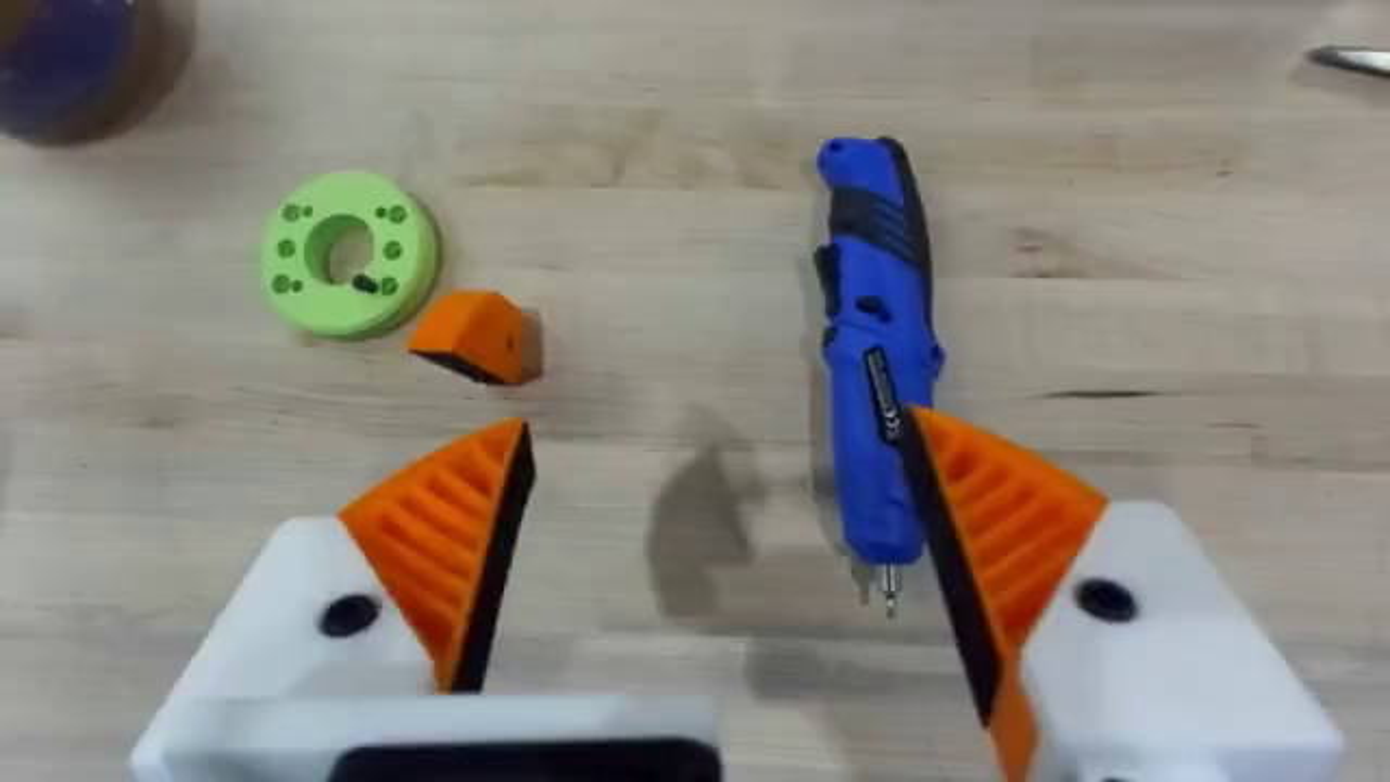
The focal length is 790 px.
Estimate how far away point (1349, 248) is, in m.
0.39
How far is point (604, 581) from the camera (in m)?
0.39
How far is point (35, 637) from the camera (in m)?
0.41
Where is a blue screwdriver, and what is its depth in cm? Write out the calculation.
Location: (880, 348)
Edges: (864, 140), (903, 566)
Apparent span = √((903 - 864)² + (566 - 140)²) = 428 px
Physical span ≈ 20.0 cm
Depth = focal length × physical span / apparent span = 790 × 20.0 / 428 = 36.9 cm
